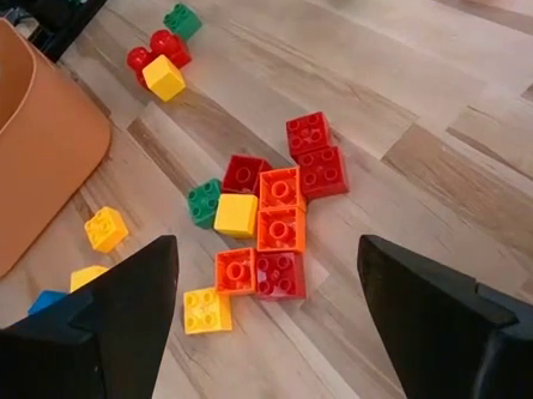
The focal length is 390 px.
The green block @ 182,22 is the target; the vertical direction the small red plastic brick @ 322,169 needs to travel in the image is up.
Along the image's vertical axis, the small yellow block @ 206,303 is displaced from the green block @ 182,22 in this direction: down.
Centring the green block @ 182,22 horizontally in the photo means moving it to the right.
If the small red plastic brick @ 322,169 were picked up and set down at the small yellow block @ 206,303, it would have traveled across the image to the left.
toward the green block @ 182,22, the camera-relative depth direction for the small yellow block @ 206,303: farther
Pushing the green block @ 182,22 to the small red plastic brick @ 322,169 moves it, in depth from the camera, closer
